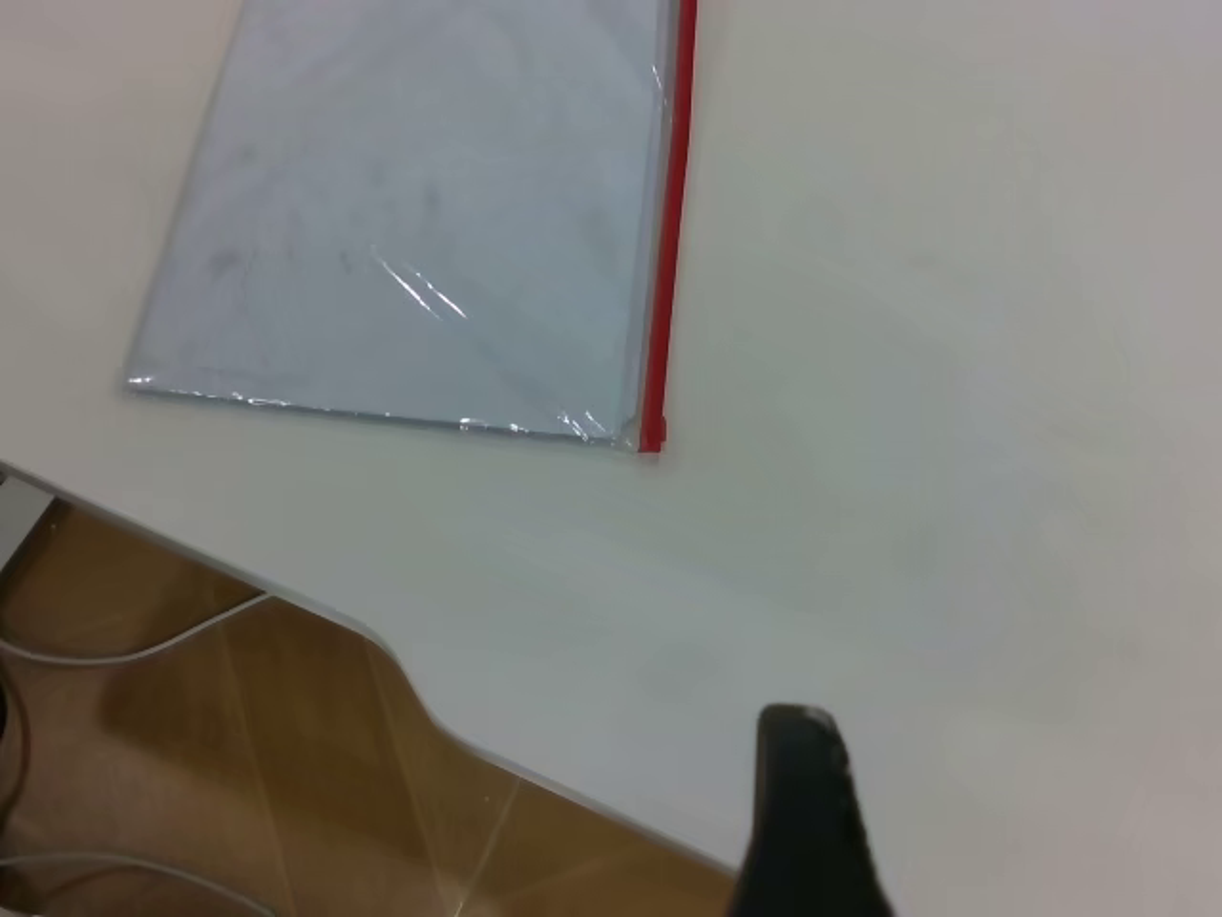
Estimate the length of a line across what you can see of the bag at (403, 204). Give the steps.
True size ~ 23.3 cm
Edges: (184, 186), (676, 227)
Apparent size = sqrt((676 - 184)**2 + (227 - 186)**2) = 494 px
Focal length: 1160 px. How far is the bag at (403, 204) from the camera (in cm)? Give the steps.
Distance = focal length * true size / apparent size = 1160 * 23.3 / 494 = 54.7 cm
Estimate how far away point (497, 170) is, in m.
0.56
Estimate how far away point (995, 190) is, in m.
0.56
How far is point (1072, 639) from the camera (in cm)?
47.1
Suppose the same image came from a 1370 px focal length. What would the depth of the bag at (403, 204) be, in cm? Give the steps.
Distance = focal length * true size / apparent size = 1370 * 23.3 / 494 = 64.6 cm
